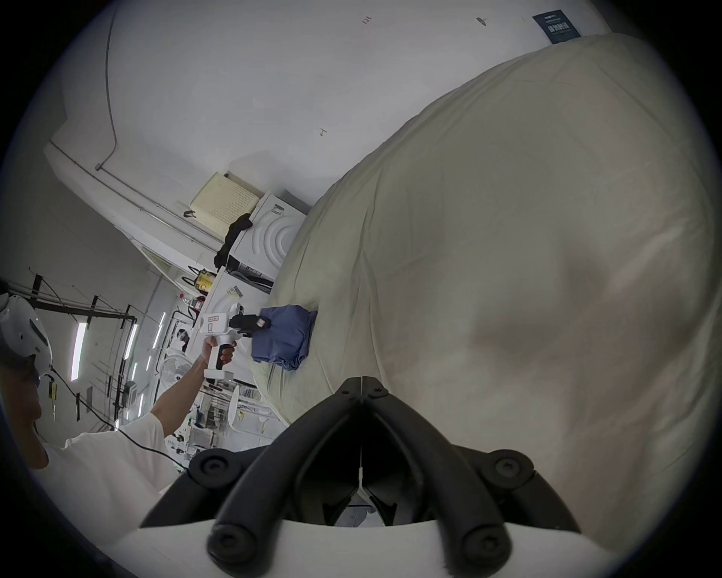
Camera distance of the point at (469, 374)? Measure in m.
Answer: Roughly 0.174 m from the viewpoint.
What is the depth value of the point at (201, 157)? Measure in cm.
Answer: Around 122.3 cm.
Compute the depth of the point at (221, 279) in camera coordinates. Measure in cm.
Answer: 107.6 cm from the camera.
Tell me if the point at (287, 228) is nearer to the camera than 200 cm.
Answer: yes
